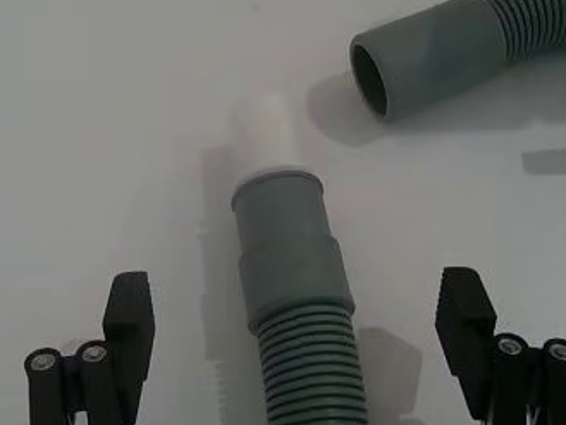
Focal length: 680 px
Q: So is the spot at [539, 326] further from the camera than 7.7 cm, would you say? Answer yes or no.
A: Yes
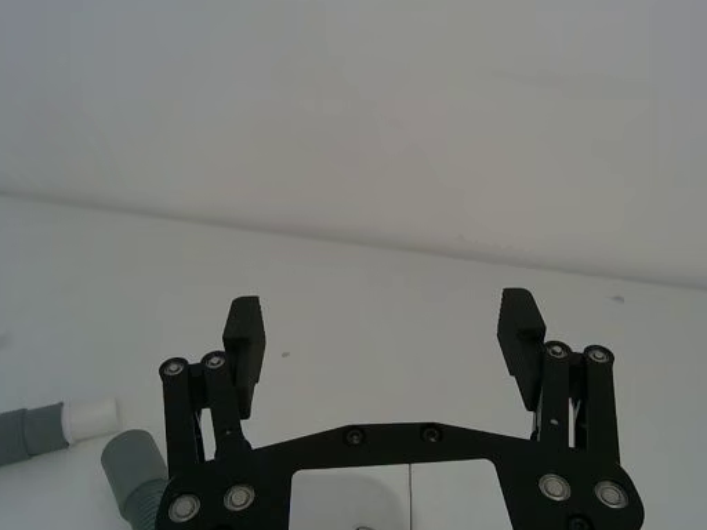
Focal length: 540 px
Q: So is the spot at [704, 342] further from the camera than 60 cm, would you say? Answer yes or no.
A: No
